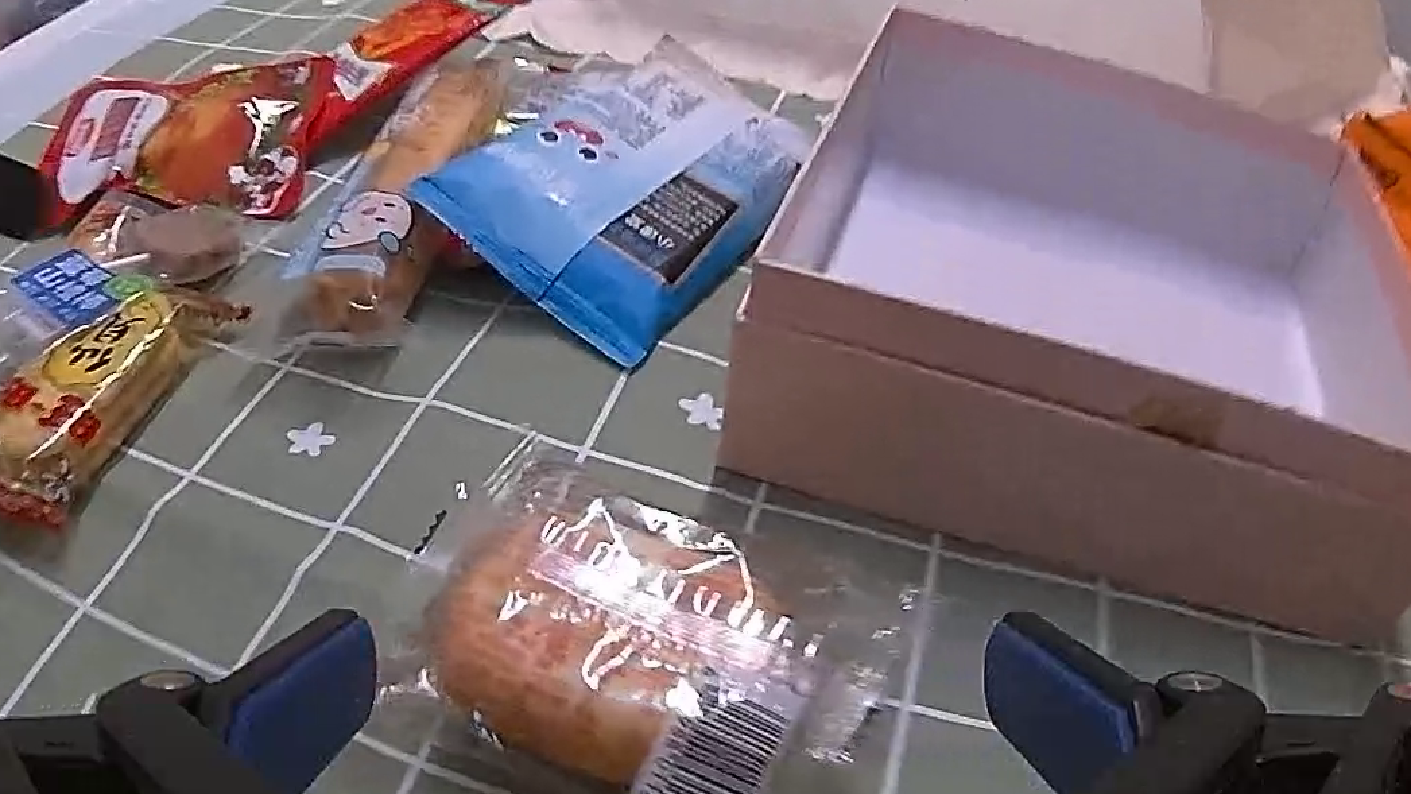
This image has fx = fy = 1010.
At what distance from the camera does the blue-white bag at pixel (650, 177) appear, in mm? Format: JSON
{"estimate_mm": 335}
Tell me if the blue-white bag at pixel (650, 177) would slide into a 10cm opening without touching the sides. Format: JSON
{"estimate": true}
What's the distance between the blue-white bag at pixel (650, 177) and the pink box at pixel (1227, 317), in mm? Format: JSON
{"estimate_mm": 225}
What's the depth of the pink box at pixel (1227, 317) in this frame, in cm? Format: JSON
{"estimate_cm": 35}
